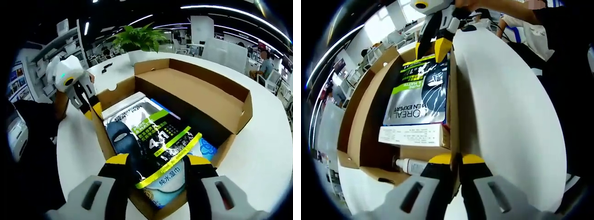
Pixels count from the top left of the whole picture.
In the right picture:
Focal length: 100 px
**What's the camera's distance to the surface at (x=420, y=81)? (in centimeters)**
About 16.0 cm

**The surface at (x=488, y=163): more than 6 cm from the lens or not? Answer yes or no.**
Yes

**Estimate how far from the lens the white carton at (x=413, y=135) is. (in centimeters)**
About 11.4 cm

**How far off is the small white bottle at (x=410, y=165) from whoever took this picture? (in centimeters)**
About 12.9 cm

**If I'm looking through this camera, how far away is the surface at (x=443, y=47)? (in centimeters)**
About 14.1 cm

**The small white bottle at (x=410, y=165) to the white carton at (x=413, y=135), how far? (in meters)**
About 0.062 m

